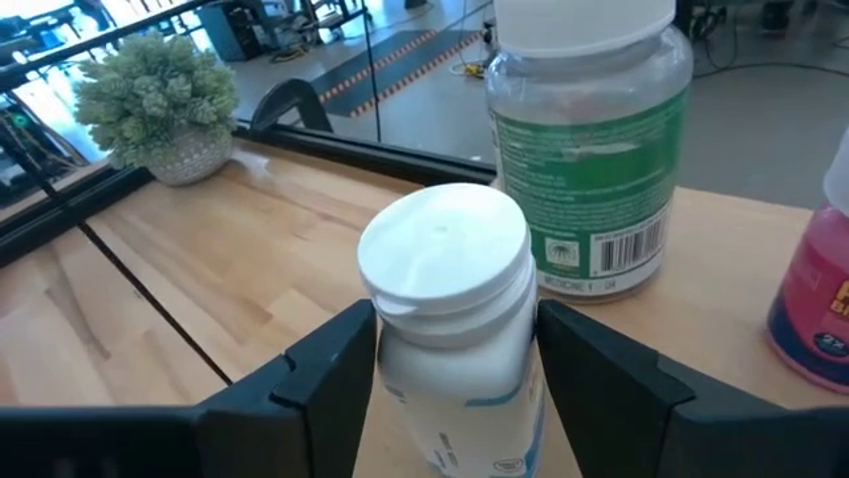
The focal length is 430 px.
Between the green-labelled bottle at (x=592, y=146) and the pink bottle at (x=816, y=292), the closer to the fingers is the green-labelled bottle.
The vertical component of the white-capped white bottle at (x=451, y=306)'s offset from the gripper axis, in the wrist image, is 0.014 m up.
